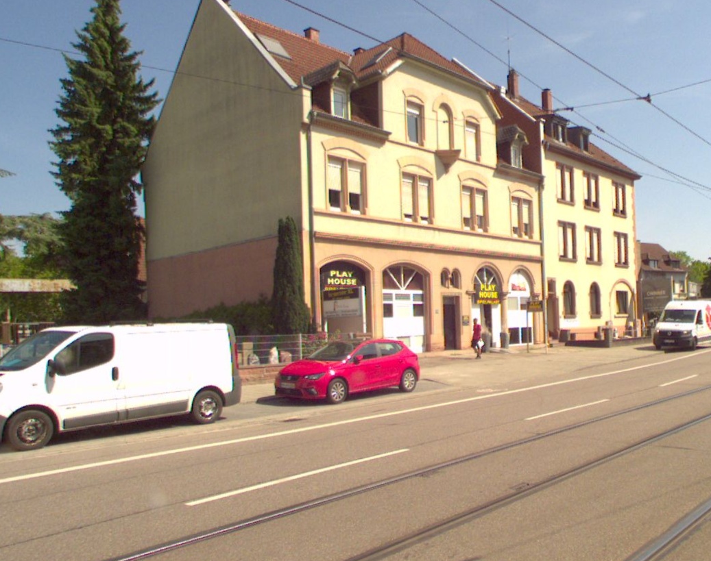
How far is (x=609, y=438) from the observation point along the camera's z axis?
8380 millimetres

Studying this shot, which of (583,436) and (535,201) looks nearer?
(583,436)

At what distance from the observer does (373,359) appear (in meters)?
17.0

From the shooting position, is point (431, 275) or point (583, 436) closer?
point (583, 436)

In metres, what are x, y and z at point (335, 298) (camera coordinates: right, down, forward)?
(-0.54, 0.64, 24.22)

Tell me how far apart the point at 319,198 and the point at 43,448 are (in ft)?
51.9

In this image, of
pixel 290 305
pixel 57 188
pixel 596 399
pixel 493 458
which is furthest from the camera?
pixel 57 188

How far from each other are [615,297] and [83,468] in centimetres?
3794

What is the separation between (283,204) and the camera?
85.3 ft

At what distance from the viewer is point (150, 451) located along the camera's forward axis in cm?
1079

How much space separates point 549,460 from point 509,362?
1918 cm

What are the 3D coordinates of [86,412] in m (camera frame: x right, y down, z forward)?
(-4.36, 2.20, 11.84)

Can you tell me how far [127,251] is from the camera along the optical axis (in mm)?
35241

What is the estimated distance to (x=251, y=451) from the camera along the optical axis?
31.8ft

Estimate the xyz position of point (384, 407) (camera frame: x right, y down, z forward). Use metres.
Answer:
(0.75, 2.89, 15.32)

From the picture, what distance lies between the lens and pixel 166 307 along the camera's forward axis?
32.6 meters

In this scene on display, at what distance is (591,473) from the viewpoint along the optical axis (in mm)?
6456

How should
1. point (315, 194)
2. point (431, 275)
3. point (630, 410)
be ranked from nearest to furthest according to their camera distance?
point (630, 410) < point (315, 194) < point (431, 275)

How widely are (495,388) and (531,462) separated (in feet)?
36.1

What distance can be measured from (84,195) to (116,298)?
16.1 ft

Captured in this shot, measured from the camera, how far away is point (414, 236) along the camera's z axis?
28832mm

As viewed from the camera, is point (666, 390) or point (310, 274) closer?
point (666, 390)

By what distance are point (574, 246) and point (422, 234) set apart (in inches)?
529
